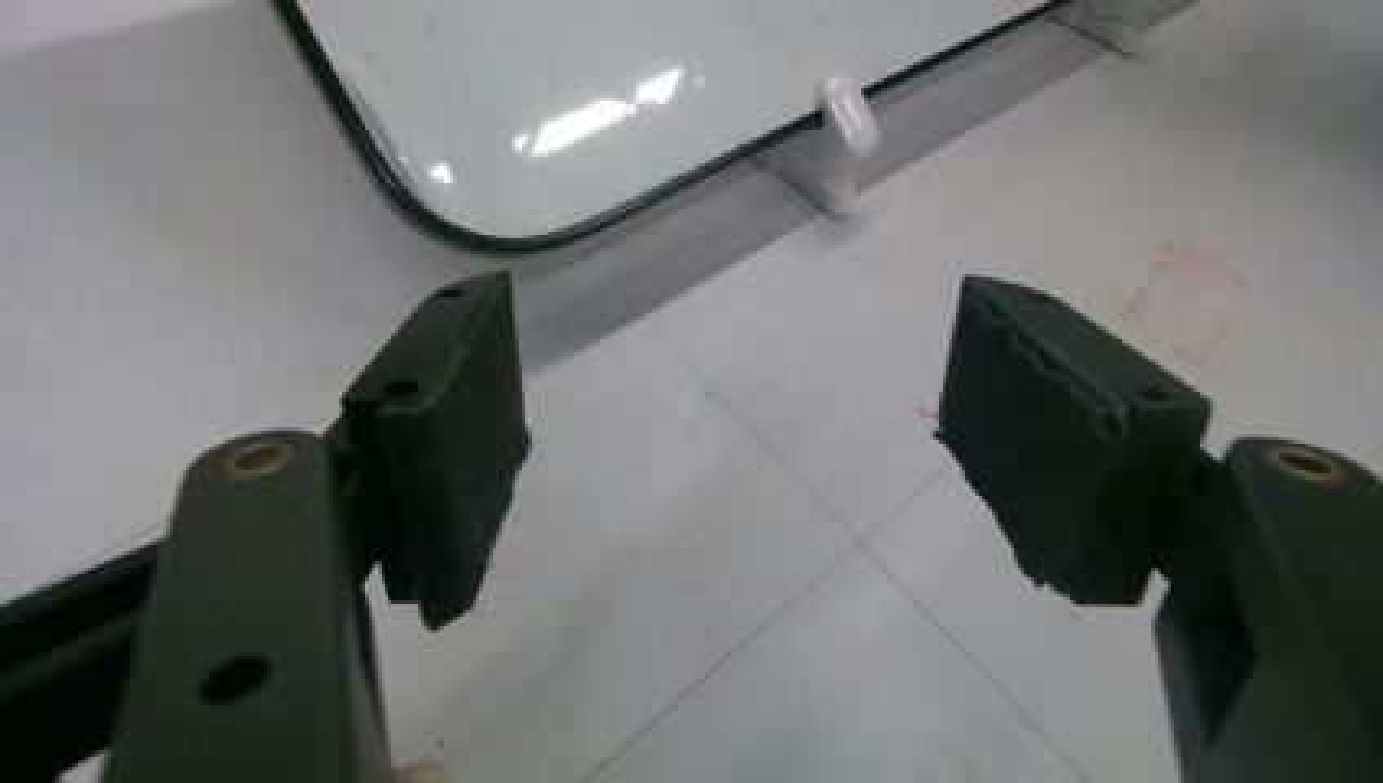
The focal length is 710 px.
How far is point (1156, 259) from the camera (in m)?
0.218
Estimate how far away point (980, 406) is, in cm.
10.1
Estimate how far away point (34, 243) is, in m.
0.183
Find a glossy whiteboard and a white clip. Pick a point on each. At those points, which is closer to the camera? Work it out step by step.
Glossy whiteboard: pixel (530, 119), depth ≈ 15.4 cm
White clip: pixel (810, 158), depth ≈ 20.5 cm
Compare the depths: 15.4 < 20.5
Closer: glossy whiteboard
